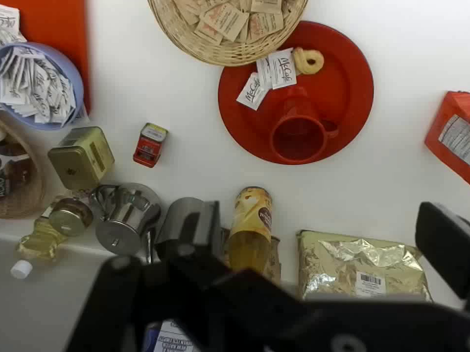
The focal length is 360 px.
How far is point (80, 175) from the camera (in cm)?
67.0
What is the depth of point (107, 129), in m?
0.716
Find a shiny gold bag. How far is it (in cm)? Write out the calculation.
Pixel: (361, 261)
Edge pixels: (298, 263), (423, 267)
Apparent size = √((423 − 298)² + (267 − 263)²) = 125 px
Real size ≈ 26.0 cm
Distance = focal length × real size ÷ apparent size = 360 × 26.0 ÷ 125 = 74.9 cm
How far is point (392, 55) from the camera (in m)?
0.574
